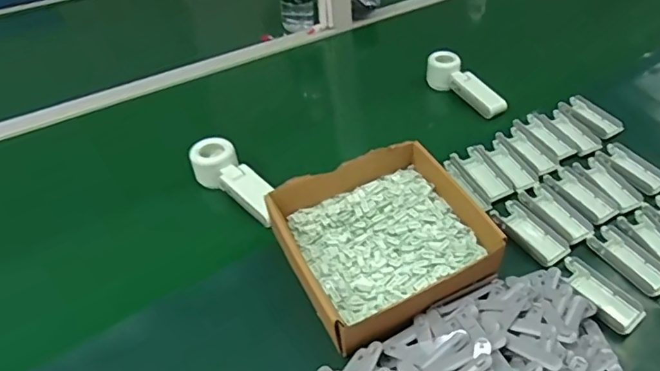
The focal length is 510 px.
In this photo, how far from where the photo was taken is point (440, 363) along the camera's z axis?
48.9 cm

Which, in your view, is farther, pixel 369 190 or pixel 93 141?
pixel 93 141

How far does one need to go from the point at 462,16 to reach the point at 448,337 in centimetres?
119.0

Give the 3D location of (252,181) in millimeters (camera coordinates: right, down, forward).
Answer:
(-98, -5, 715)

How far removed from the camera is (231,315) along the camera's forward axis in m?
0.59

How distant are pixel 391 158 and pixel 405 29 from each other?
1.957 feet

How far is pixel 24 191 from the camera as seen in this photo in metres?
1.32

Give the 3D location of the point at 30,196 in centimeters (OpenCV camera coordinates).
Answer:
(-67.2, 2.7, 131.8)

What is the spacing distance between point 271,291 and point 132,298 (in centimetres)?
91.2

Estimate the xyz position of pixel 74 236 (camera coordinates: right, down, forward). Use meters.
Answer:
(-0.599, 0.123, 1.361)

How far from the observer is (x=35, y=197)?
132.4 cm

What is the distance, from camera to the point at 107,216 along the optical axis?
54.95 inches

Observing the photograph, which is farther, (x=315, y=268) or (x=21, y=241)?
(x=21, y=241)

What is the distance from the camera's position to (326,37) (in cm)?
113.3

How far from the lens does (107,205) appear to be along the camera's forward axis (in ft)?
4.58

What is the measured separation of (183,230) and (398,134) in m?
0.64

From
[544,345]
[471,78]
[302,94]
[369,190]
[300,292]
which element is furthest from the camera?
[302,94]

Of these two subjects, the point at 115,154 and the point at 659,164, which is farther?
the point at 115,154

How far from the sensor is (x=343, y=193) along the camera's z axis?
2.227ft

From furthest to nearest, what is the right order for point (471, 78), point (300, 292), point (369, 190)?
1. point (471, 78)
2. point (369, 190)
3. point (300, 292)

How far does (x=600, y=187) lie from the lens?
0.67 metres

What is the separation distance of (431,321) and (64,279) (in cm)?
108.0

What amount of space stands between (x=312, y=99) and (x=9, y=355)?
0.85 meters
